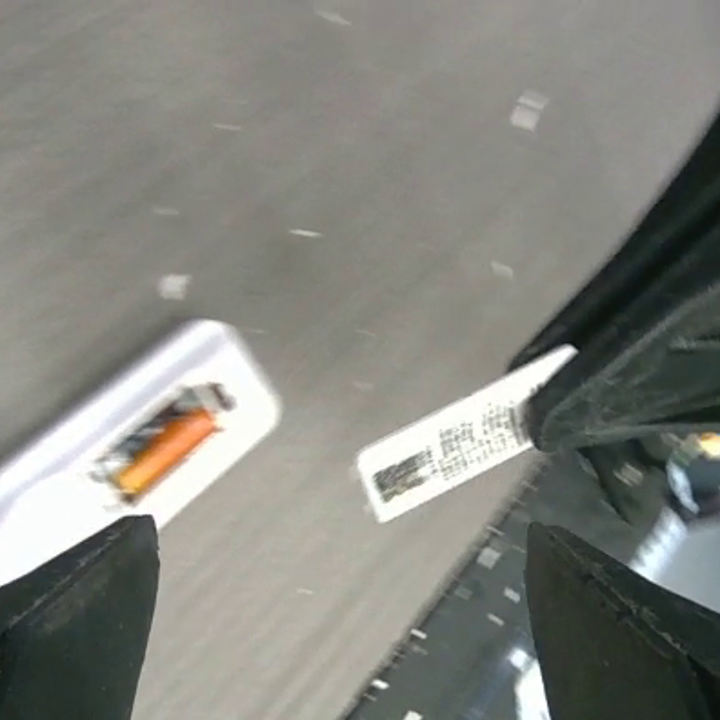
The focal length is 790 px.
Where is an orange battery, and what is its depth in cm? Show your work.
Location: (190, 428)
Endpoints: (121, 490), (209, 411)
Size in the image = √((209 − 121)² + (490 − 411)²) = 118 px
True size ≈ 4.1 cm
Depth = focal length × true size ÷ size in the image = 790 × 4.1 ÷ 118 = 27.4 cm
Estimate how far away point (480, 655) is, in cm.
40.2
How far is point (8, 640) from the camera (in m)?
0.087
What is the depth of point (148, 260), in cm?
28.8
